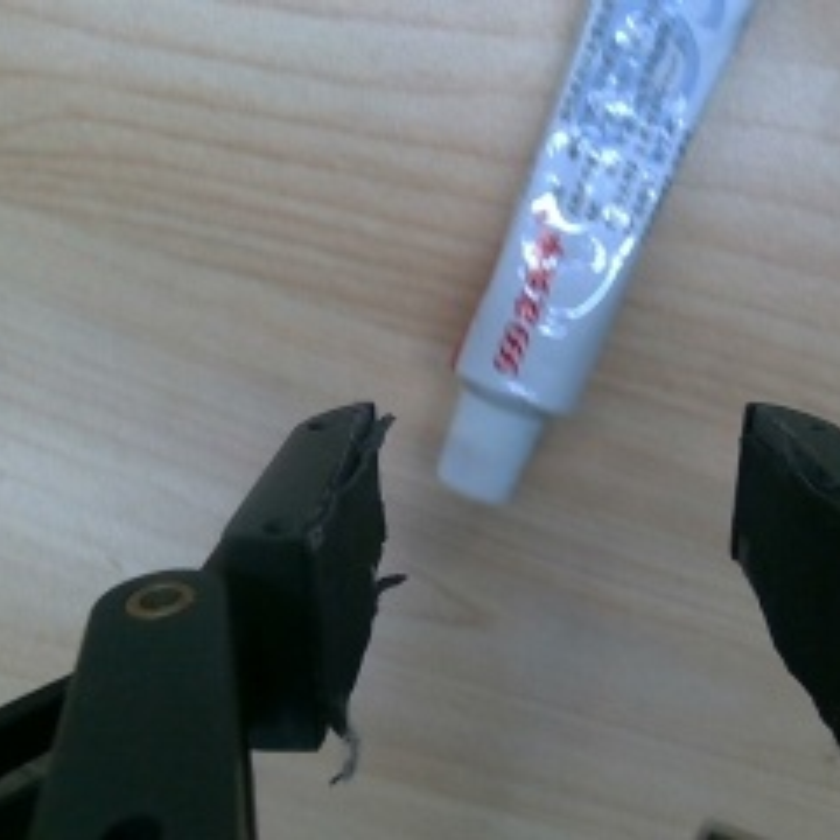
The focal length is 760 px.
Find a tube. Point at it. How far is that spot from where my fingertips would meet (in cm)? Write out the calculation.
Where the fingertips would meet: pixel (559, 463), depth ≈ 11.2 cm
Tube: pixel (582, 246), depth ≈ 11.3 cm
Ahead = object depth - fingertip depth = 11.3 - 11.2 = 0.1 cm
Right of the fingertips ≈ 0.4 cm
Down from the fingertips ≈ -3.2 cm
Straight-line distance = √(ahead² + right² + down²) = √(0.1² + 0.4² + (-3.2)²) = 3.2 cm
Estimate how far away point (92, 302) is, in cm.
13.1
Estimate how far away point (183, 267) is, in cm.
13.0
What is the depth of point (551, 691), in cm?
15.3
